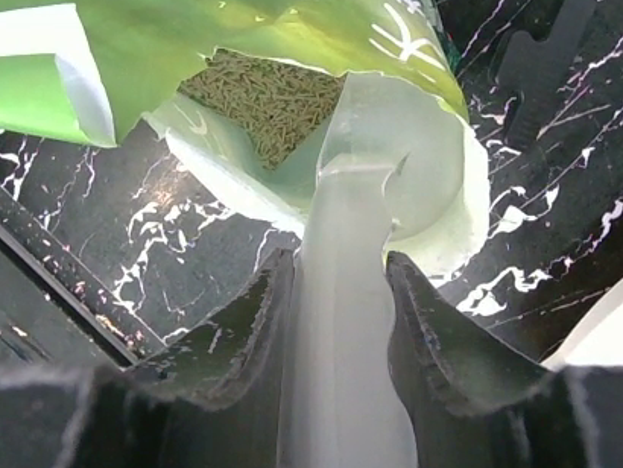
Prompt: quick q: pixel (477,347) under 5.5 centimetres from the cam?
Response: No

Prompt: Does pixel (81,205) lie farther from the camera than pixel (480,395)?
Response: Yes

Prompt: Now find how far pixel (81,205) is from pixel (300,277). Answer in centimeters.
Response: 38.1

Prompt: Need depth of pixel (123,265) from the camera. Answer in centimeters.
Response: 47.3

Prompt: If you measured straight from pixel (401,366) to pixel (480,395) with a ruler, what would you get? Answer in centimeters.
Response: 4.4

